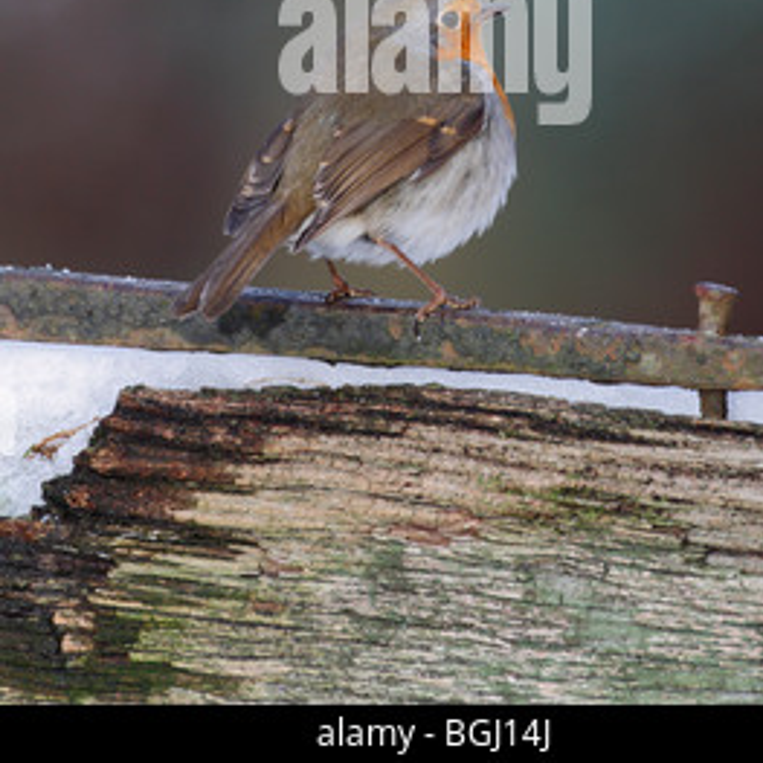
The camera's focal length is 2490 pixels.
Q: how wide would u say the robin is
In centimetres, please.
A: 7.5
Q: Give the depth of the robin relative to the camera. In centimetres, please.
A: 69.9
